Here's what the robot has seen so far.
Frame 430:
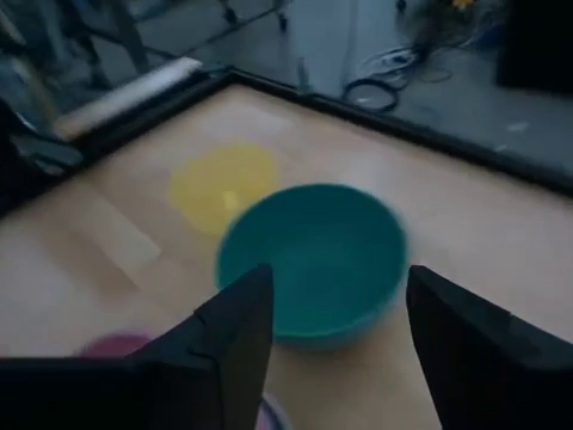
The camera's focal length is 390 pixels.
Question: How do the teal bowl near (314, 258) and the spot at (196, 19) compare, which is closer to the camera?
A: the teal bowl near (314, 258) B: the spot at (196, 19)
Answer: A

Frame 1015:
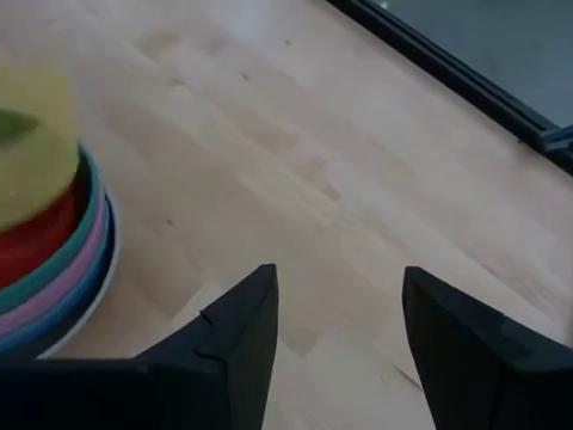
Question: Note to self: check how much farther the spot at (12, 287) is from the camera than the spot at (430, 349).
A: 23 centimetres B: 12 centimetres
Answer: B

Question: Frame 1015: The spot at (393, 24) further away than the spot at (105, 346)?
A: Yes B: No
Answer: A

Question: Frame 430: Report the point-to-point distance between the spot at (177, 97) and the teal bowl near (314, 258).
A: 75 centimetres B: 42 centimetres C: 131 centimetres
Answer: B

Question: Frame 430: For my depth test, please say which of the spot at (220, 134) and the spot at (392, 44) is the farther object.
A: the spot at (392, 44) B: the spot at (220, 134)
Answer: A

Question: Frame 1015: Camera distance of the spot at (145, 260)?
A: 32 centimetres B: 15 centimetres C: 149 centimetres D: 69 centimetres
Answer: A

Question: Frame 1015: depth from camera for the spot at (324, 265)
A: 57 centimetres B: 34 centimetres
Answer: B

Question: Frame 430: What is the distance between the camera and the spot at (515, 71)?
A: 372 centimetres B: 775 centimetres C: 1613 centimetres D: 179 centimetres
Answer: D

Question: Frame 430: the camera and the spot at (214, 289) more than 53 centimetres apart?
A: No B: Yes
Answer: A

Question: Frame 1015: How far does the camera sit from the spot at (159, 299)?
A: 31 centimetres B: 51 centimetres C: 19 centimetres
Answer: A

